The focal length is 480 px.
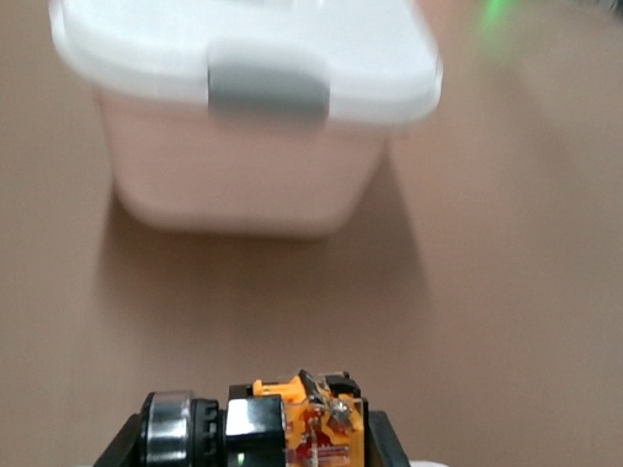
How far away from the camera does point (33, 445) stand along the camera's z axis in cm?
25.1

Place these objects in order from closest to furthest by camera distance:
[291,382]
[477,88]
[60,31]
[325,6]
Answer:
1. [291,382]
2. [60,31]
3. [325,6]
4. [477,88]

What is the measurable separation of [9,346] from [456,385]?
0.296 meters

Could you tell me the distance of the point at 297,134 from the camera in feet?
0.908

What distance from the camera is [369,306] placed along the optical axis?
0.365 meters

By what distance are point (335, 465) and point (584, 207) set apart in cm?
47.2

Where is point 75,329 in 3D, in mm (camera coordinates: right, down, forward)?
(-154, 63, 300)

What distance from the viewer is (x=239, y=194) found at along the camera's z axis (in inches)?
13.13

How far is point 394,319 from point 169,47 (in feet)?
0.786

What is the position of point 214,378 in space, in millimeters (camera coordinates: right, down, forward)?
(-62, 93, 300)

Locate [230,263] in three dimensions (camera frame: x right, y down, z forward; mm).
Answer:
(-62, 23, 363)

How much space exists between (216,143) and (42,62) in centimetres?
31.8

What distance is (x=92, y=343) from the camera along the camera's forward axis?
297 millimetres

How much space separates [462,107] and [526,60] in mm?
213

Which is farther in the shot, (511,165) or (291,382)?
(511,165)

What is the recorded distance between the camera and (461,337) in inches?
14.31

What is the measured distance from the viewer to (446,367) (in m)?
0.342

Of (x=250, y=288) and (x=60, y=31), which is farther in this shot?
(x=250, y=288)

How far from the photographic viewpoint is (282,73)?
257 mm

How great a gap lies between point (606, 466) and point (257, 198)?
0.971 ft

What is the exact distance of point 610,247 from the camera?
1.551 feet

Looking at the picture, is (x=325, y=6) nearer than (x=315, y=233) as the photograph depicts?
Yes

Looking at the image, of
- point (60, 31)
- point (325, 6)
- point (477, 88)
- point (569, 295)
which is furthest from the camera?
point (477, 88)
